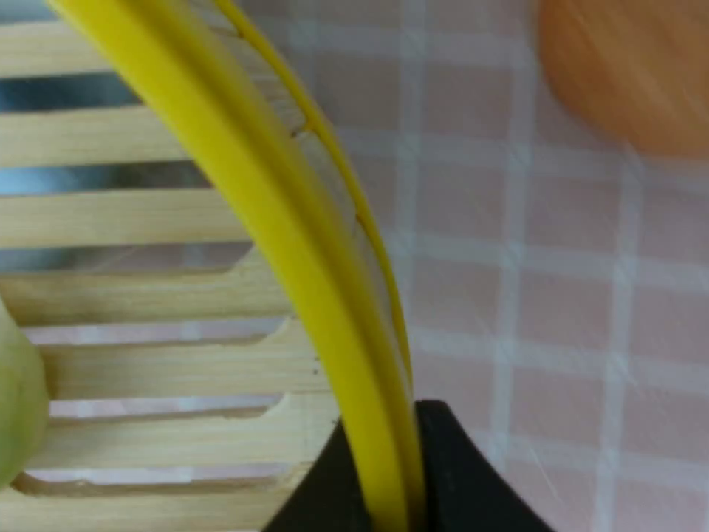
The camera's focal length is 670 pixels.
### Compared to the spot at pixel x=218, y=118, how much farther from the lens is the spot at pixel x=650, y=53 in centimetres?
15.5 cm

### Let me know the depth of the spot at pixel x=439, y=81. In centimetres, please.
28.5 cm

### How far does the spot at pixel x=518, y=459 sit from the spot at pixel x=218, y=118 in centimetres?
26.4 cm

